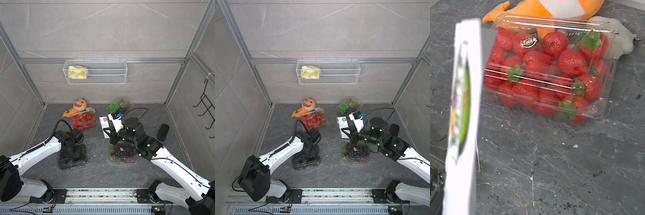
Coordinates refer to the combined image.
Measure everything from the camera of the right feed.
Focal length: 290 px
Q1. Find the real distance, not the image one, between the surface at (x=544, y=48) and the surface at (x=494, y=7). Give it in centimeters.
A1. 24.4

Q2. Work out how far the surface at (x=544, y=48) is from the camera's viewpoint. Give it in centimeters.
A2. 48.8

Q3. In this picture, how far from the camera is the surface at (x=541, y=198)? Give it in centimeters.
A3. 41.7

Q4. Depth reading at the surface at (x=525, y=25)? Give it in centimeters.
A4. 52.0

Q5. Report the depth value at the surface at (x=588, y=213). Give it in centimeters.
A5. 40.7

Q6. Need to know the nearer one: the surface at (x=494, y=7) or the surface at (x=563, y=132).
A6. surface at (x=563, y=132)

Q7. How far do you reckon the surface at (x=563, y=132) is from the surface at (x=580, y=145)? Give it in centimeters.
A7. 2.9

